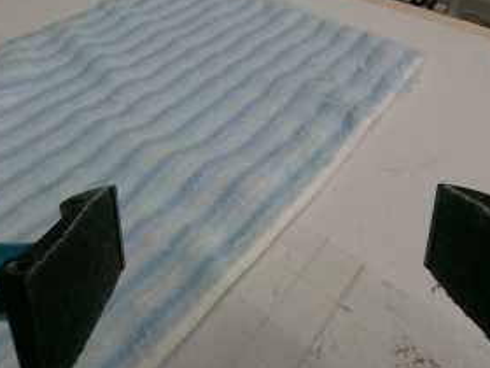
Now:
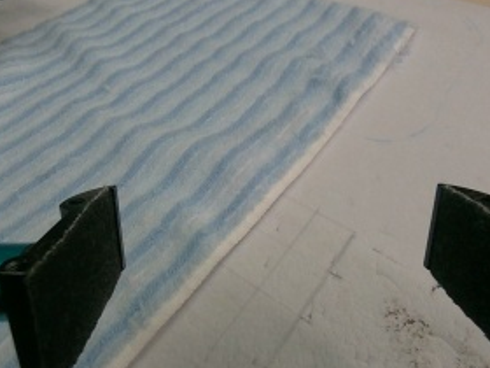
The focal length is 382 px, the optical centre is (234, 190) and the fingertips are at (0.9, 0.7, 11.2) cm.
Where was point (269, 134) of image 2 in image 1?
[280, 157]
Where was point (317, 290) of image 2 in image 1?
[326, 322]
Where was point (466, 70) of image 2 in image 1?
[473, 103]
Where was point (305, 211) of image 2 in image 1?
[315, 239]
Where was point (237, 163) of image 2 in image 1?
[247, 186]
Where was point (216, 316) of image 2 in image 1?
[223, 346]
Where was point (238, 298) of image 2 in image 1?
[247, 328]
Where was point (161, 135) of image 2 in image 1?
[171, 152]
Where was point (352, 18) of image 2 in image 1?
[363, 43]
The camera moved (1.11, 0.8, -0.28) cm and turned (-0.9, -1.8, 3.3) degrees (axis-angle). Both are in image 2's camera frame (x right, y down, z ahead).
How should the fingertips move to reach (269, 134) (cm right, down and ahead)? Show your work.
In image 1: (280, 157)
Lens distortion: small
With the camera's turn undone = (280, 157) rotated by (0.9, 1.8, -3.3) degrees = (290, 148)
Disparity in x = 290 - 269 = 21 px
Pixels from centre = 290 - 234 = 56 px
Depth = (focal length * move right - pixels from centre * move ahead) / disparity = (382 * 1.11 - 56 * (-0.28)) / 21 = (424.02 - (-15.68)) / 21 = 439.7 / 21 = 20.9 cm
Right of the camera = (x - centre x) * depth / focal length = (269 - 234) * 20.9 / 382 = 1.9 cm
Down from the camera = (y - centre y) * depth / focal length = (134 - 190) * 20.9 / 382 = -3.1 cm
Offset = (right, down, depth) - fingertips = (1.9, -3.1, 20.9) - (0.9, 0.7, 11.2) = (1.0, -3.8, 9.7) cm
Is that point where the fingertips would close? no
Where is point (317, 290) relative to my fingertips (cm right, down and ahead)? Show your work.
In image 1: (326, 322)
Lens distortion: small
With the camera's turn undone = (326, 322) rotated by (0.9, 1.8, -3.3) degrees = (346, 311)
Disparity in x = 346 - 317 = 29 px
Pixels from centre = 346 - 234 = 112 px
Depth = (focal length * move right - pixels from centre * move ahead) / disparity = (382 * 1.11 - 112 * (-0.28)) / 29 = (424.02 - (-31.36)) / 29 = 455.38 / 29 = 15.7 cm
Right of the camera = (x - centre x) * depth / focal length = (317 - 234) * 15.7 / 382 = 3.4 cm
Down from the camera = (y - centre y) * depth / focal length = (290 - 190) * 15.7 / 382 = 4.1 cm
Offset = (right, down, depth) - fingertips = (3.4, 4.1, 15.7) - (0.9, 0.7, 11.2) = (2.5, 3.4, 4.5) cm
Is that point where the fingertips would close? no
